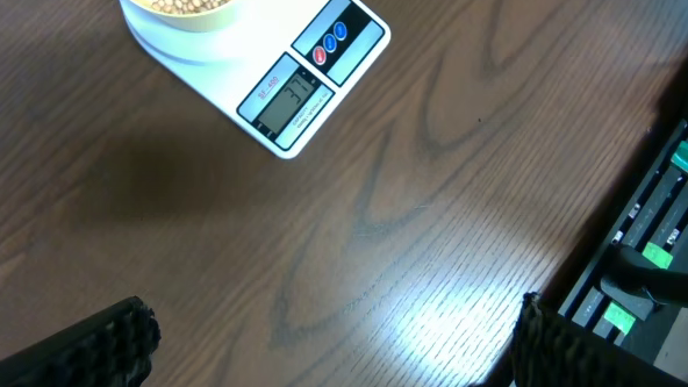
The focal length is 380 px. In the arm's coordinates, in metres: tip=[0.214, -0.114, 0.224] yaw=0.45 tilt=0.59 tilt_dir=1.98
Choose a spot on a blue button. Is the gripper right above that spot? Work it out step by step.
Blue button: at (341, 30)
Where the gripper would land: (327, 266)
Offset right in the image ≈ 0.008 m
Offset up in the image ≈ 0.204 m
Image right, in the arm's axes = (cos(yaw), sin(yaw)) = (cos(0.45), sin(0.45)) = (0.900, 0.435)
Image up, in the arm's axes = (-sin(yaw), cos(yaw)) = (-0.435, 0.900)
Move = offset right * image right + offset up * image up = 0.008 * (0.900, 0.435) + 0.204 * (-0.435, 0.900) = (-0.082, 0.187) m
Target = tip + move = (0.214, -0.114) + (-0.082, 0.187) = (0.132, 0.073) m
Length of the move = sqrt((-0.082)^2 + 0.187^2) = 0.204 m
Lined up (within 0.02 m)? 0.204 >= 0.02, so no
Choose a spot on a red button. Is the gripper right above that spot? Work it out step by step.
Red button: at (320, 54)
Where the gripper would land: (327, 266)
Offset right in the image ≈ -0.010 m
Offset up in the image ≈ 0.182 m
Image right, in the arm's axes = (cos(yaw), sin(yaw)) = (cos(0.45), sin(0.45)) = (0.900, 0.435)
Image up, in the arm's axes = (-sin(yaw), cos(yaw)) = (-0.435, 0.900)
Move = offset right * image right + offset up * image up = -0.010 * (0.900, 0.435) + 0.182 * (-0.435, 0.900) = (-0.088, 0.159) m
Target = tip + move = (0.214, -0.114) + (-0.088, 0.159) = (0.126, 0.045) m
Length of the move = sqrt((-0.088)^2 + 0.159^2) = 0.182 m
Lined up (within 0.02 m)? 0.182 >= 0.02, so no
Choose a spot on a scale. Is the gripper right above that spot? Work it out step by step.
Scale: at (277, 65)
Where the gripper would land: (327, 266)
Offset right in the image ≈ -0.046 m
Offset up in the image ≈ 0.169 m
Image right, in the arm's axes = (cos(yaw), sin(yaw)) = (cos(0.45), sin(0.45)) = (0.900, 0.435)
Image up, in the arm's axes = (-sin(yaw), cos(yaw)) = (-0.435, 0.900)
Move = offset right * image right + offset up * image up = -0.046 * (0.900, 0.435) + 0.169 * (-0.435, 0.900) = (-0.115, 0.132) m
Target = tip + move = (0.214, -0.114) + (-0.115, 0.132) = (0.099, 0.018) m
Length of the move = sqrt((-0.115)^2 + 0.132^2) = 0.175 m
Lined up (within 0.02 m)? 0.175 >= 0.02, so no
